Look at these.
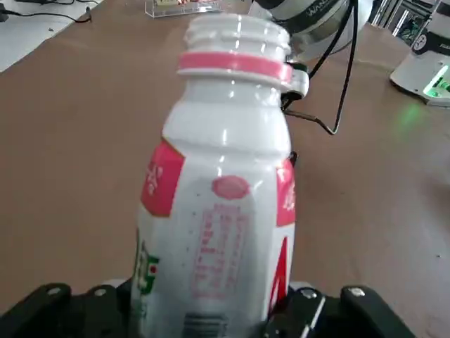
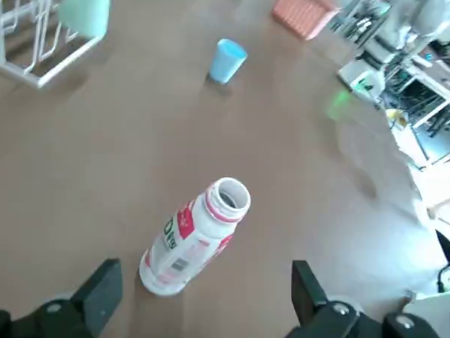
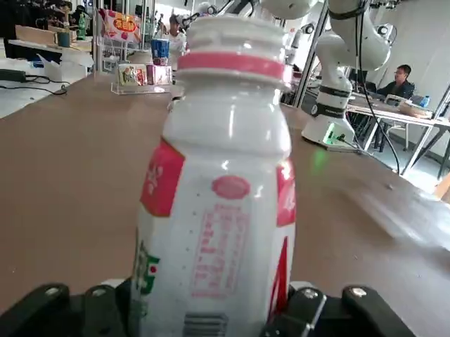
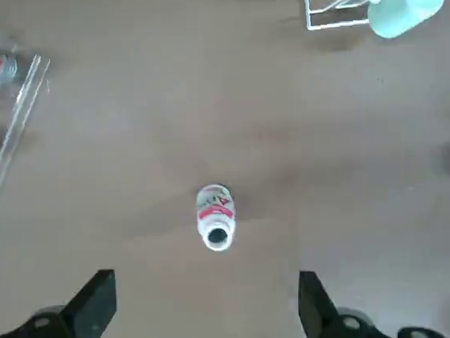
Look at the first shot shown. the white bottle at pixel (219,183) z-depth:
8.5 centimeters
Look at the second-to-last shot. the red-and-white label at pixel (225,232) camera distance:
8.7 centimeters
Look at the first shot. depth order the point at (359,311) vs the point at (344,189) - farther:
The point at (344,189)
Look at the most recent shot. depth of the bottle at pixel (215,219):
43.9 centimeters
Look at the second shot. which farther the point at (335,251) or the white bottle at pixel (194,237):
The point at (335,251)
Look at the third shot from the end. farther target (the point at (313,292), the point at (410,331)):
The point at (313,292)
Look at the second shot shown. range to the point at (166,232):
30.4 centimeters
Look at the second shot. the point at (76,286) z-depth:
32.9 centimeters
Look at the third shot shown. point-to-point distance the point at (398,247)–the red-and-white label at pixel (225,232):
54.5 centimeters
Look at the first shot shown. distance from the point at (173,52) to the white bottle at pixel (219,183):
72.7 centimeters
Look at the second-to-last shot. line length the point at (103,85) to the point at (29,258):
105.6 centimeters
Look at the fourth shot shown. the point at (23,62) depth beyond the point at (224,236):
10.2 centimeters
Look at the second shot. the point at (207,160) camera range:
55.4 centimeters
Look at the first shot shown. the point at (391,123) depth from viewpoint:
61.7 centimeters
